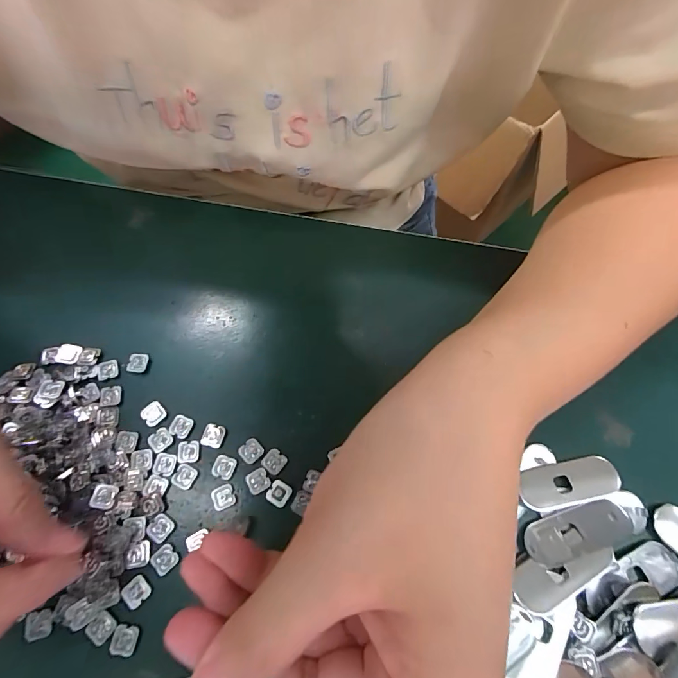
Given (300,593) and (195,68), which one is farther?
(195,68)

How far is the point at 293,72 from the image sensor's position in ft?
0.616

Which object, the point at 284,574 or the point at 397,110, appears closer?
the point at 284,574

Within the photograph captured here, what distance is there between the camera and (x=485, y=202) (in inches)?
31.78

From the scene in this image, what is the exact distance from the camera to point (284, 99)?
0.651 ft

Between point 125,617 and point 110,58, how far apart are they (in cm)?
25.2

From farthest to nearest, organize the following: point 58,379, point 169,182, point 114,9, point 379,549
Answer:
point 169,182
point 58,379
point 114,9
point 379,549

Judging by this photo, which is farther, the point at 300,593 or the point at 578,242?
the point at 578,242

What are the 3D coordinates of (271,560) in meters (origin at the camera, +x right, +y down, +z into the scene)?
(-0.022, 0.073, 0.126)

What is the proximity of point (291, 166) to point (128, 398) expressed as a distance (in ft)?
0.510

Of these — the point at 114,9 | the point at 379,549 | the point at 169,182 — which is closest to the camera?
the point at 379,549

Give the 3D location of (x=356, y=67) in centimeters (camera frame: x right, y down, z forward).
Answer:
(0.8, -12.7, 18.0)

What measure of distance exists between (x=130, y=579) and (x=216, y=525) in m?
0.040

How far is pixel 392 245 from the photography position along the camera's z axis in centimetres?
26.1

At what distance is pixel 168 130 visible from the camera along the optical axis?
0.696 feet

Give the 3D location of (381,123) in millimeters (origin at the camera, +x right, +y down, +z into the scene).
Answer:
(22, -114, 204)

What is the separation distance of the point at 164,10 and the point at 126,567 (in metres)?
0.243

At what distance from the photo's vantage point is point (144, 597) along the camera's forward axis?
16.4 cm

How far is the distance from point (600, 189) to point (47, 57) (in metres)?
0.275

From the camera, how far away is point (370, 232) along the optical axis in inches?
10.41

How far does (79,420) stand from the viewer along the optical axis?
188 mm

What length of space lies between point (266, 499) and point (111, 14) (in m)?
0.226

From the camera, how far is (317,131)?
20.3 cm
